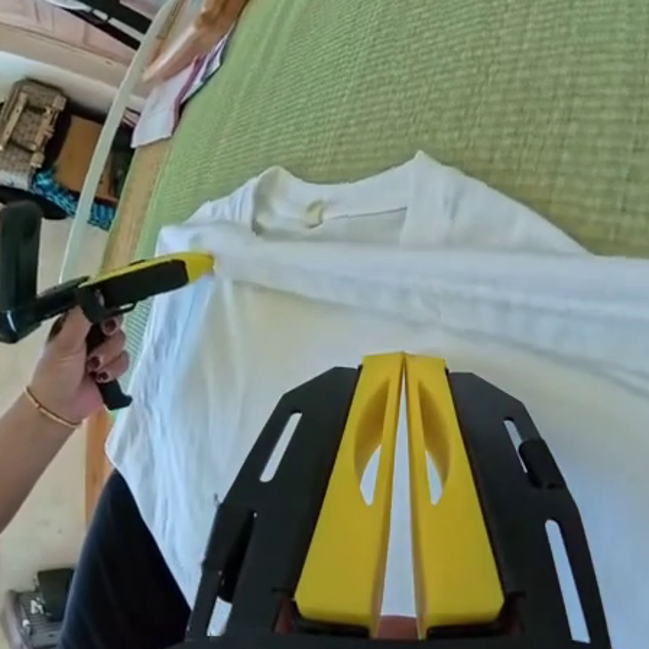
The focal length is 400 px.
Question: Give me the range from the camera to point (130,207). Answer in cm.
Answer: Approx. 84.4 cm

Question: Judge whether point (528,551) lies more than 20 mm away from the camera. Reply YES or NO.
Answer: YES

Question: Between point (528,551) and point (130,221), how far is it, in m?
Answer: Approx. 0.926 m

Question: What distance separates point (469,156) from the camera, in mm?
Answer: Approx. 208 mm

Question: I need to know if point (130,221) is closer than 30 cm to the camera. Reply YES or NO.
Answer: NO

